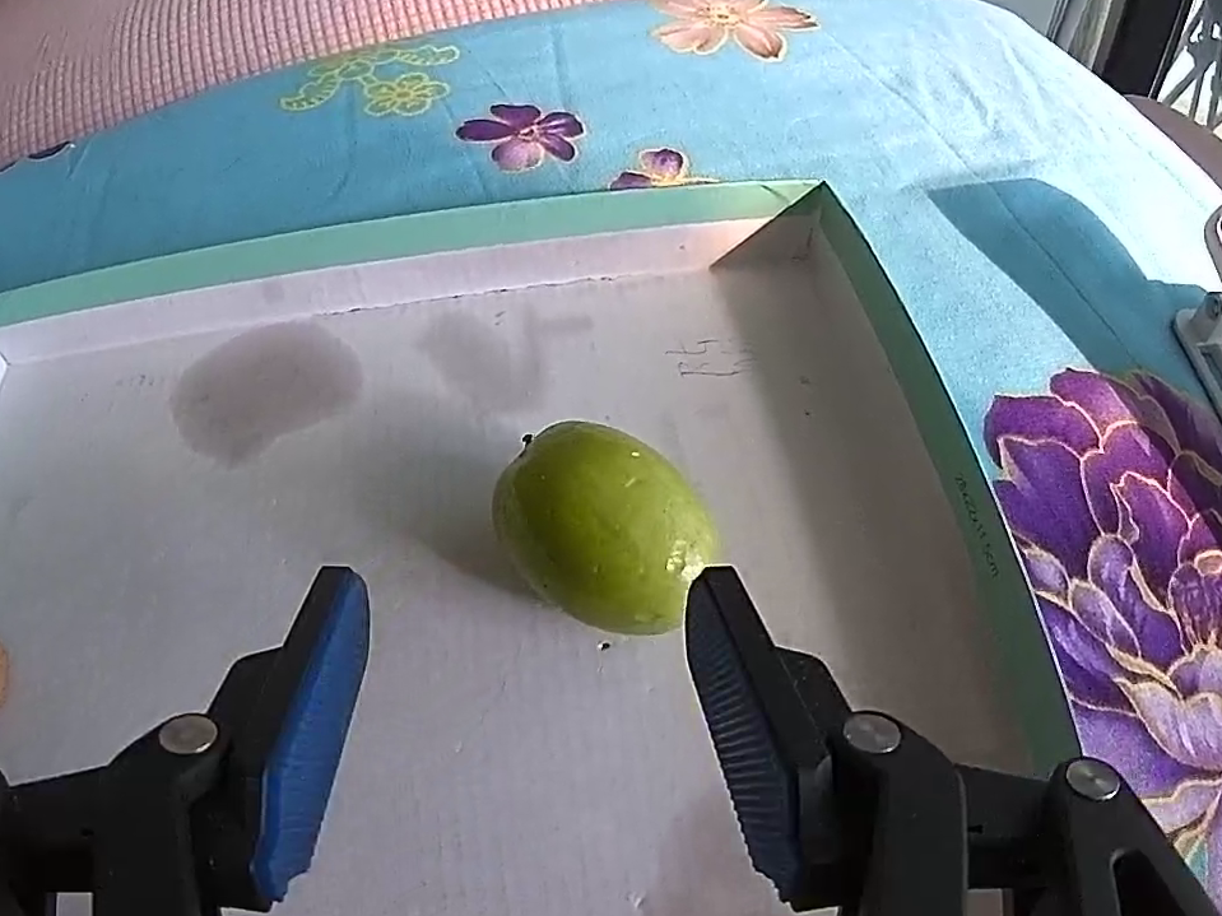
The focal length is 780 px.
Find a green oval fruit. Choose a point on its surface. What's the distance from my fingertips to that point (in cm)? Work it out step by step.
Where the fingertips would meet: at (527, 601), depth ≈ 12.9 cm
Green oval fruit: at (605, 530), depth ≈ 14.9 cm
Forward = object depth - fingertip depth = 14.9 - 12.9 = 2.0 cm
Right of the fingertips ≈ 1.5 cm
Down from the fingertips ≈ -0.9 cm
Total distance = sqrt(forward^2 + right^2 + down^2) = sqrt(2.0^2 + 1.5^2 + (-0.9)^2) = 2.7 cm
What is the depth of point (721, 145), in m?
0.278
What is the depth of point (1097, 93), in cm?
29.6
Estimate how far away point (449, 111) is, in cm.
30.5
